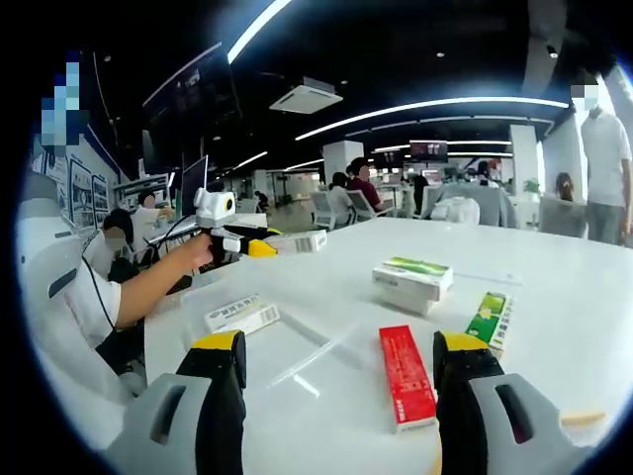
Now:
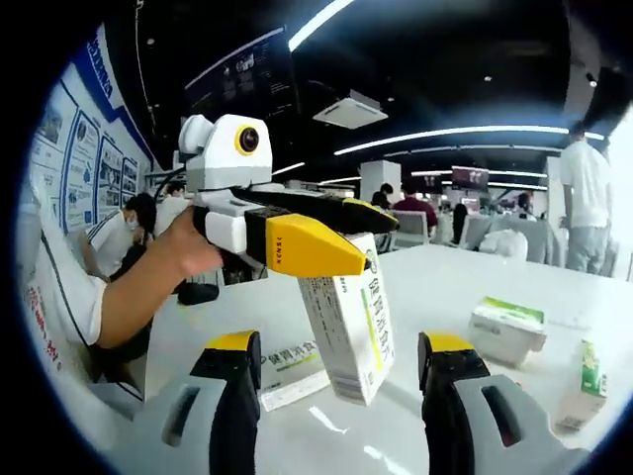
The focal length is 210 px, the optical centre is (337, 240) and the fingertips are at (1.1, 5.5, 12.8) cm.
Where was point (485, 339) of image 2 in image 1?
[385, 290]
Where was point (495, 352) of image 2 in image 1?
[398, 302]
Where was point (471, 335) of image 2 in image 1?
[373, 288]
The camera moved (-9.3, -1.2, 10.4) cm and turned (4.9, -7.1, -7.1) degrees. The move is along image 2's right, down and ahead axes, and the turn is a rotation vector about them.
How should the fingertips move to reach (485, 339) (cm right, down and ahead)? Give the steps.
Same point in image 1: (385, 290)
Lens distortion: too large to triangulate
Depth by eye ~ 21.3 cm
Right of the camera ~ 20.5 cm
Down from the camera ~ 13.8 cm
Offset = (right, down, depth) - fingertips = (20.5, 13.8, 21.3) - (1.1, 5.5, 12.8) = (19.4, 8.3, 8.5) cm
Between the fingers? no
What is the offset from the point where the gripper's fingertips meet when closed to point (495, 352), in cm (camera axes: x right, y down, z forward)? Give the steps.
Same point in image 1: (398, 302)
Lens distortion: too large to triangulate
Depth by eye ~ 19.8 cm
Right of the camera ~ 22.0 cm
Down from the camera ~ 15.6 cm
Offset = (right, down, depth) - fingertips = (22.0, 15.6, 19.8) - (1.1, 5.5, 12.8) = (20.9, 10.1, 7.0) cm
Between the fingers? no
